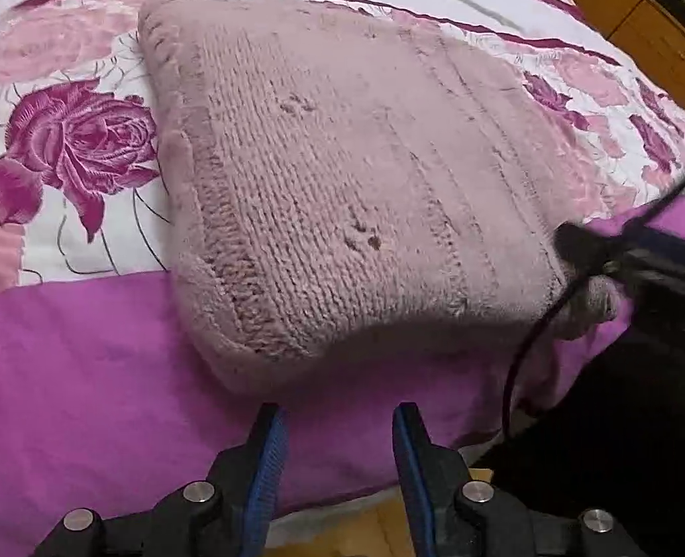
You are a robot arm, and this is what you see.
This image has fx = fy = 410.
(1) the camera and the folded pink knit sweater located at <355, 178> less than 6 cm apart?
Solution: No
